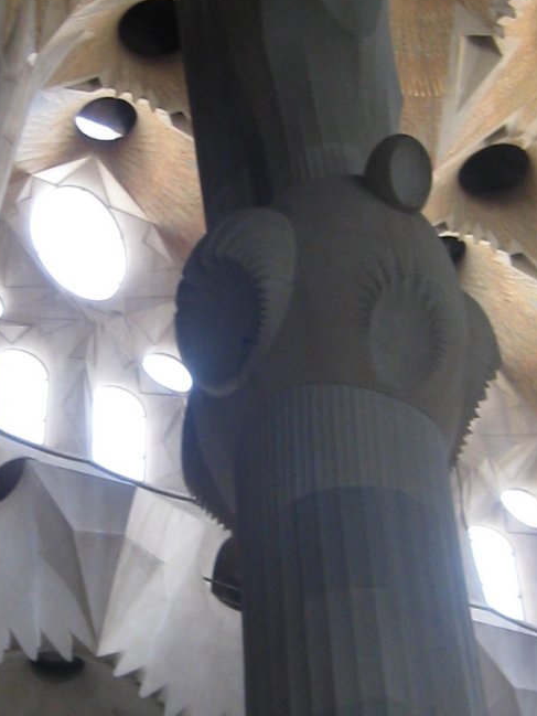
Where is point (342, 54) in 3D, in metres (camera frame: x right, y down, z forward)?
(0.28, -1.14, 6.42)

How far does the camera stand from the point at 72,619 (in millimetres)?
12018

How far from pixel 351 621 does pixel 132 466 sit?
1121cm

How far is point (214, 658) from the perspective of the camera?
1263cm

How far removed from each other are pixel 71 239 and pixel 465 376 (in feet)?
39.1

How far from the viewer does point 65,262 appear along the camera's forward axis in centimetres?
1696

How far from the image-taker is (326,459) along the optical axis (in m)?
5.03

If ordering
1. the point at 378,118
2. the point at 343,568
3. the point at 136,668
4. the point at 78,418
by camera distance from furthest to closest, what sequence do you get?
the point at 78,418, the point at 136,668, the point at 378,118, the point at 343,568

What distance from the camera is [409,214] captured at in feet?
18.6

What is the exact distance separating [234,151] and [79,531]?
640 cm

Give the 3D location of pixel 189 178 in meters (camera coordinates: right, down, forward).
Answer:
(-0.82, -1.85, 17.45)

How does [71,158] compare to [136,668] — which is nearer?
[136,668]

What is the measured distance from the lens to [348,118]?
6.16m

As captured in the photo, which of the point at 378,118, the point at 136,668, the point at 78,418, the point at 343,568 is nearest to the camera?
the point at 343,568

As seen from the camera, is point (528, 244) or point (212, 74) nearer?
point (212, 74)

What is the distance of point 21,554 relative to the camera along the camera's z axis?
39.9 feet

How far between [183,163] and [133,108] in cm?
79

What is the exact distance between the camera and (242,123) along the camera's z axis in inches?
251

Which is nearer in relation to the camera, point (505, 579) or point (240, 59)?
point (240, 59)

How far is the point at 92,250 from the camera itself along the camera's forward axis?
680 inches

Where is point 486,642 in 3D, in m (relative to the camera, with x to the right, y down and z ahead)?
(1.74, 2.27, 13.36)

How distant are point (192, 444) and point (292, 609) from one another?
1.18 m

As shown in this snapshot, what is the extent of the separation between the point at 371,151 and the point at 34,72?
905 cm
